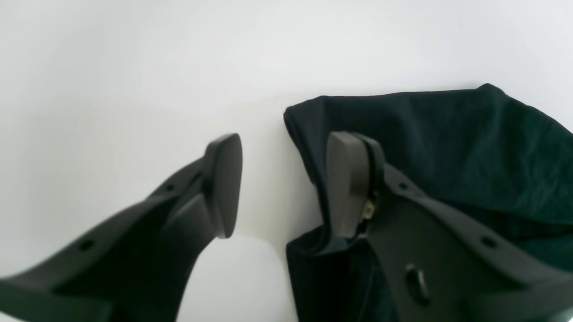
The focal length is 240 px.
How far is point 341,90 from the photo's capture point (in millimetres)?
165

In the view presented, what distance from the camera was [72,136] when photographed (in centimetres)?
14.1

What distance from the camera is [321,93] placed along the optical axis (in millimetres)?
163

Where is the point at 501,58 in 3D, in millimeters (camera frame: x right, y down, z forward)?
(164, -82, 187)

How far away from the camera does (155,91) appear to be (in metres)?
0.147

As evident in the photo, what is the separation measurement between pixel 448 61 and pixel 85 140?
24.9 centimetres

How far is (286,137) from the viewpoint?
16.3cm

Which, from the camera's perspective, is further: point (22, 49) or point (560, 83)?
point (560, 83)

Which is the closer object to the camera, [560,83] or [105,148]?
[105,148]

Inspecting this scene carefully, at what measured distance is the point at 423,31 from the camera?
17.4 cm

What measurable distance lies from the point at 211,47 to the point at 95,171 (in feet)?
0.336

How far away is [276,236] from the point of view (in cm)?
16.4

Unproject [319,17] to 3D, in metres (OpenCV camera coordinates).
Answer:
(0.018, -0.097, 0.160)

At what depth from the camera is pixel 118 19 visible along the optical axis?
0.141 metres

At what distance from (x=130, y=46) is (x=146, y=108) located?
0.123ft

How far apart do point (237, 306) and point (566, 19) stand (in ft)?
1.127

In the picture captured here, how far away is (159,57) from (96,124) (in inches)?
2.13

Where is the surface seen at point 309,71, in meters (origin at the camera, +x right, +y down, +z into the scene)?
(0.012, -0.061, 0.161)

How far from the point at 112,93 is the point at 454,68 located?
0.233 m

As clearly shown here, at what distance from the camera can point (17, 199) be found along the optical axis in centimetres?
13.7
